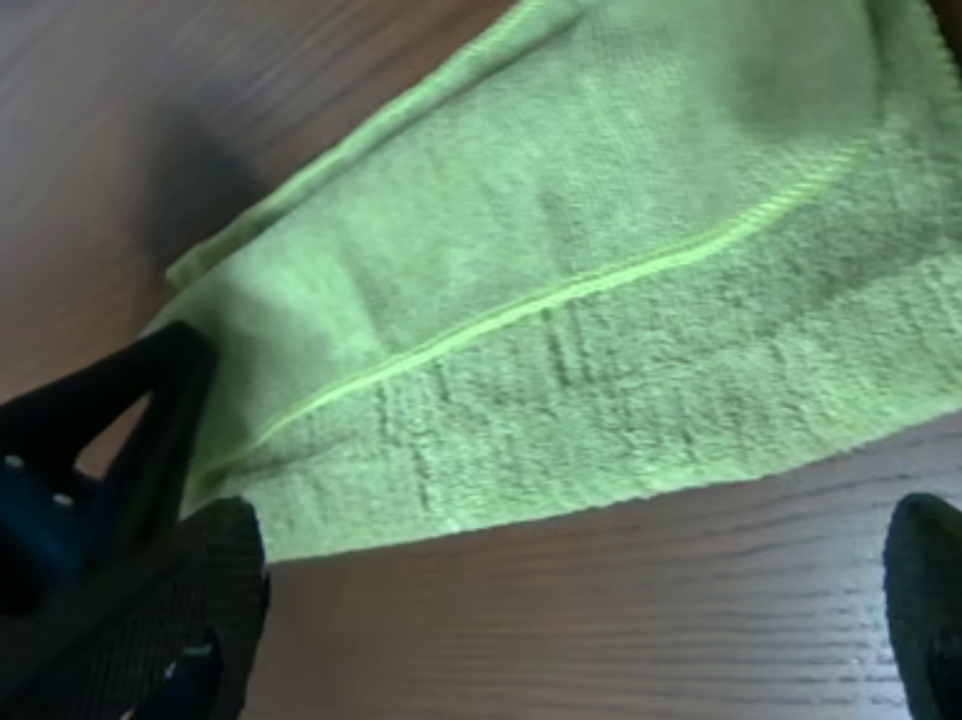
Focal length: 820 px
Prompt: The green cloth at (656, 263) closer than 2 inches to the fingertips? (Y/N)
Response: N

